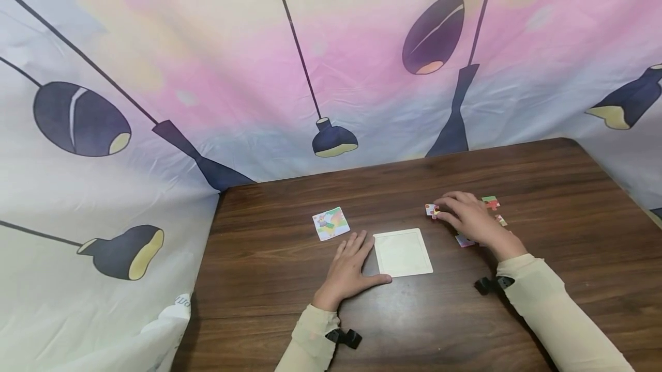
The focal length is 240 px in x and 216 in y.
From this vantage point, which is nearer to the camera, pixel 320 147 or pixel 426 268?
pixel 426 268

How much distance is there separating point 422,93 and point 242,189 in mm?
571

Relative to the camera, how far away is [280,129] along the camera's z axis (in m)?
0.538

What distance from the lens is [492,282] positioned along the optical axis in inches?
18.26

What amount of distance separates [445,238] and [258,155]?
0.502 m

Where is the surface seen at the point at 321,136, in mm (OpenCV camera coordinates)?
(-41, -127, 567)

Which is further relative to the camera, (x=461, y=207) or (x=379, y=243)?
(x=379, y=243)

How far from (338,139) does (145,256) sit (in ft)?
1.558

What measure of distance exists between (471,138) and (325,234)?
0.465 m

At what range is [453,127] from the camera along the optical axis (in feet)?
1.943

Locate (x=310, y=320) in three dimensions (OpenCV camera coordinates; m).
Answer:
(-0.050, 0.262, 0.427)

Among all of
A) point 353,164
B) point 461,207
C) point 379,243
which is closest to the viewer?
point 461,207

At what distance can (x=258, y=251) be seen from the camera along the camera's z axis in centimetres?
60.0

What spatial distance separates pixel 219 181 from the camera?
2.269 ft

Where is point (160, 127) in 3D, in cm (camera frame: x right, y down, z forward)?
(-34.6, -12.5, 47.3)

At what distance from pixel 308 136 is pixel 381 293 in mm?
403

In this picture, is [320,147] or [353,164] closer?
[320,147]

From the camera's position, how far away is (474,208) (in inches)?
19.04

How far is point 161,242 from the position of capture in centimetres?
50.3

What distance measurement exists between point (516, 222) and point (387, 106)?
0.399 m

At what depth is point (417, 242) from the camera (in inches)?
21.36

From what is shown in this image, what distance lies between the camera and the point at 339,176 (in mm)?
709

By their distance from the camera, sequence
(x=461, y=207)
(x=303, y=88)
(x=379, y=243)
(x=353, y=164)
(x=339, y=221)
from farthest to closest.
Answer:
(x=353, y=164)
(x=339, y=221)
(x=379, y=243)
(x=461, y=207)
(x=303, y=88)
